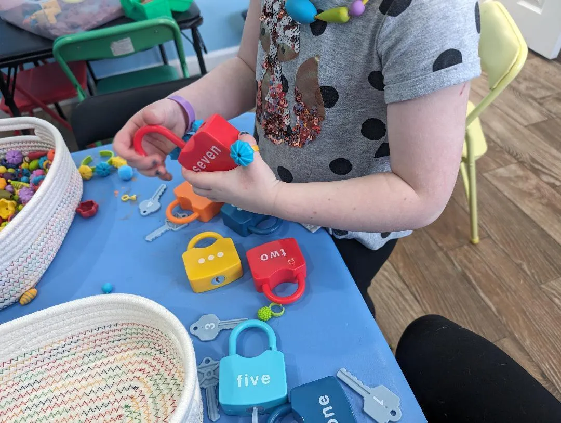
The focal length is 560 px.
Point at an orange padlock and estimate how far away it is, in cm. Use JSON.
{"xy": [191, 204], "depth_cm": 69.1}
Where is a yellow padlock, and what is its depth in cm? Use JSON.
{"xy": [211, 263], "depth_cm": 61.5}
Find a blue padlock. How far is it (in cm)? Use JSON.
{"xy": [252, 375], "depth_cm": 52.9}
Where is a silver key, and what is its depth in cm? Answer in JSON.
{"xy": [212, 326], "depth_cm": 57.9}
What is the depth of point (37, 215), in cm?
61.3
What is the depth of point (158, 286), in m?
0.625
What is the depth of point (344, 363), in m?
0.547
